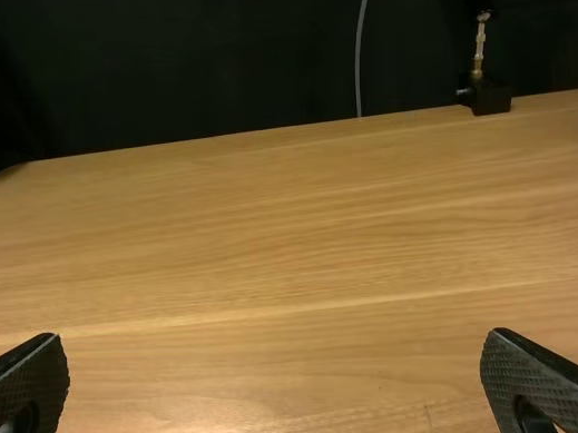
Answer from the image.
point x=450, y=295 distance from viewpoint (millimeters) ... 309
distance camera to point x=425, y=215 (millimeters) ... 393
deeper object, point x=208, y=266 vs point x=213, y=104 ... point x=213, y=104
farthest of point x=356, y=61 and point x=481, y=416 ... point x=356, y=61
